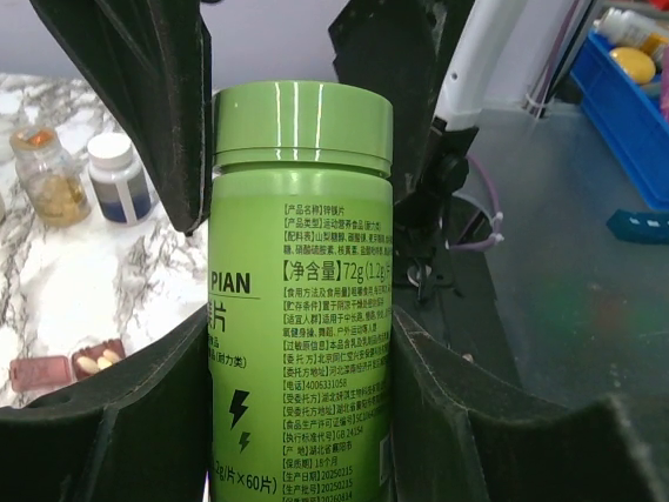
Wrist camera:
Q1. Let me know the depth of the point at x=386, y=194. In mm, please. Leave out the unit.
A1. 116

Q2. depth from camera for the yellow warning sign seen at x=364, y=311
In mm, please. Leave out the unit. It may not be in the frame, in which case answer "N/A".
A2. N/A

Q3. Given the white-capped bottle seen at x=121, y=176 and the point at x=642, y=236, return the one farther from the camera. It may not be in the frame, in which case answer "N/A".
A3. point at x=642, y=236

